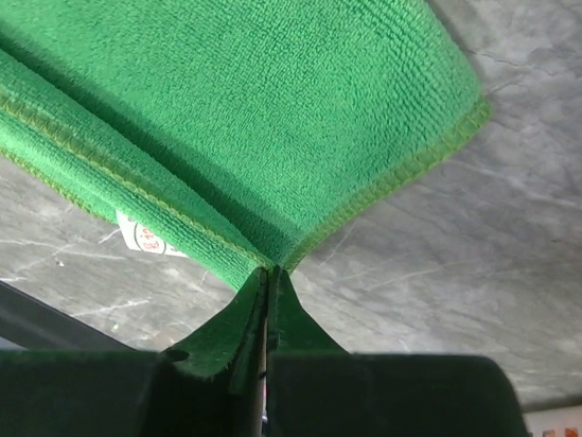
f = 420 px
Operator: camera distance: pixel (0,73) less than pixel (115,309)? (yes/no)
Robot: Yes.
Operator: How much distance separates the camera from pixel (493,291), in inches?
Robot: About 6.4 inches.
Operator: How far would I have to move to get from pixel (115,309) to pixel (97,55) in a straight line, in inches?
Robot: About 7.4 inches.
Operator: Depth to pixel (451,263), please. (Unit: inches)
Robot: About 6.2 inches.
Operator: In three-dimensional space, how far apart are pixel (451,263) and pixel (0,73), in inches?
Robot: About 6.5 inches.
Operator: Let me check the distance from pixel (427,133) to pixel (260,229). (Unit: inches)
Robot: About 2.7 inches.
